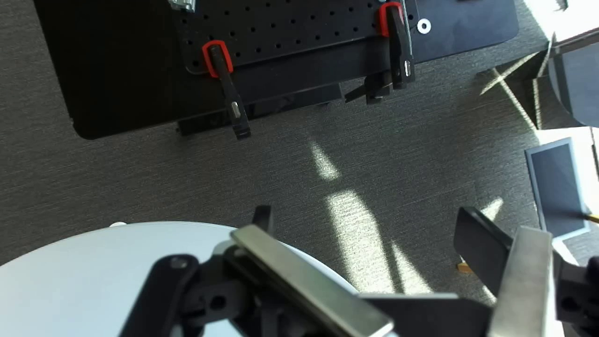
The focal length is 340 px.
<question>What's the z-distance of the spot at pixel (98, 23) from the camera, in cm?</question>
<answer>40.1 cm.</answer>
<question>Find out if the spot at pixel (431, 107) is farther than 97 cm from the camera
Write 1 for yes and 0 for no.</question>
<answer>1</answer>
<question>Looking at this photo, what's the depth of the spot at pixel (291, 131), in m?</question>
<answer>1.289 m.</answer>
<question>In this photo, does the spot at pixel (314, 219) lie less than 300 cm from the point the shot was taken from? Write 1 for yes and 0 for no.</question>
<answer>1</answer>
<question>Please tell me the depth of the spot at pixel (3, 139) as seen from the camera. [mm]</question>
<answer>1146 mm.</answer>
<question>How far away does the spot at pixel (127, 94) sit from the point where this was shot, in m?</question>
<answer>0.408 m.</answer>
